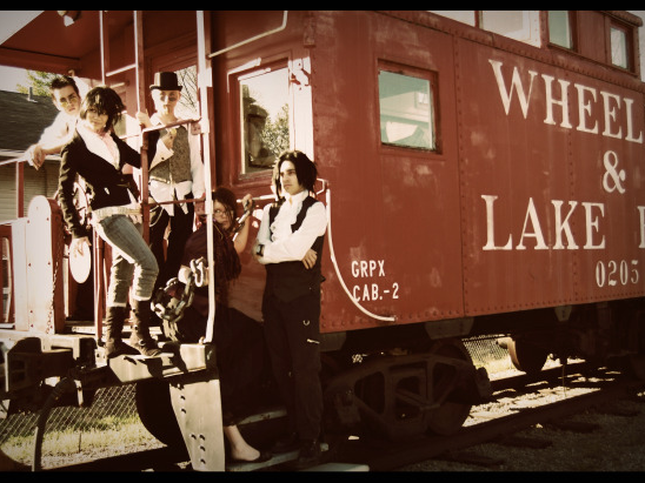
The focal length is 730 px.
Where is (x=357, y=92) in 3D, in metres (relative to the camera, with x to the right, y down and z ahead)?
(0.25, -1.06, 5.16)

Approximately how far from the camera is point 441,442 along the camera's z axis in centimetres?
574

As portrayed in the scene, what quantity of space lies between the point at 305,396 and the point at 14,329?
2.41m

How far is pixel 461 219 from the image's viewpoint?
589 centimetres

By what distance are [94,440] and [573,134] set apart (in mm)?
5402

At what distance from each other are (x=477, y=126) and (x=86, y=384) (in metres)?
3.65

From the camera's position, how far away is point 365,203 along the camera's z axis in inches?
204

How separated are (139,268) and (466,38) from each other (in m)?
3.32

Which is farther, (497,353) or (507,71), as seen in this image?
(497,353)

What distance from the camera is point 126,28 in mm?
5902

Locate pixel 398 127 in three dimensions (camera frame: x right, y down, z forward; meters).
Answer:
(0.57, -0.86, 5.49)

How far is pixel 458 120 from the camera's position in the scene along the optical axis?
591cm

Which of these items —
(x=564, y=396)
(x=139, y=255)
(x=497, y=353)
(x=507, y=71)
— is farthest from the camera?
(x=497, y=353)

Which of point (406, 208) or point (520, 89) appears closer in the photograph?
point (406, 208)

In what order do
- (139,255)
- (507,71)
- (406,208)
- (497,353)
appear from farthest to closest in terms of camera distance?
(497,353) → (507,71) → (406,208) → (139,255)

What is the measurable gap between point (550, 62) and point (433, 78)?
1.80m

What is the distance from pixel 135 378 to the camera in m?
4.46

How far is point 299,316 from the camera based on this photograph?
4.60 meters

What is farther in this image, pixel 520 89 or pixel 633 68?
pixel 633 68

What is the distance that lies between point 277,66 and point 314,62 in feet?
1.14

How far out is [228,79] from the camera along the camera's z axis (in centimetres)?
540

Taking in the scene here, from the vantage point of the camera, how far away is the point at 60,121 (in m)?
5.17

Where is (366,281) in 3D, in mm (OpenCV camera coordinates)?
(310, 281, 5133)
